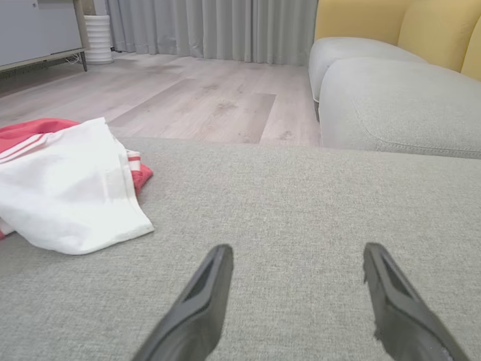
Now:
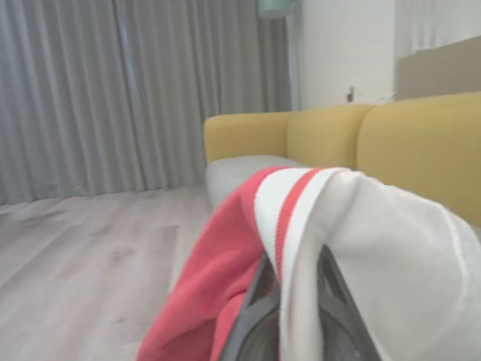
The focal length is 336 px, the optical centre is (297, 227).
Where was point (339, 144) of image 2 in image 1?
[454, 33]
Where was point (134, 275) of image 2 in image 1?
[233, 122]
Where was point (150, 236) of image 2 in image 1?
[251, 98]
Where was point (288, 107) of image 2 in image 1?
out of view
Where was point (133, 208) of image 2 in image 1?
[238, 74]
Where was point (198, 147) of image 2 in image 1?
[308, 25]
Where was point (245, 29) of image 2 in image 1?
out of view
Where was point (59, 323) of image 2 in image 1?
[174, 140]
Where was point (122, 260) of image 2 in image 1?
[225, 110]
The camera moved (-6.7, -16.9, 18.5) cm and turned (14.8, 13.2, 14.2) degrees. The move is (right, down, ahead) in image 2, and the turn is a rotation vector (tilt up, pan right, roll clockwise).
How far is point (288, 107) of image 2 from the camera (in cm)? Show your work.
Match in image 1: out of view, so can't triangulate
Depth by eye ~ 351.4 cm
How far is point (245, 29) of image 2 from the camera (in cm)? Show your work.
Match in image 1: out of view, so can't triangulate
Depth by eye ~ 320.8 cm
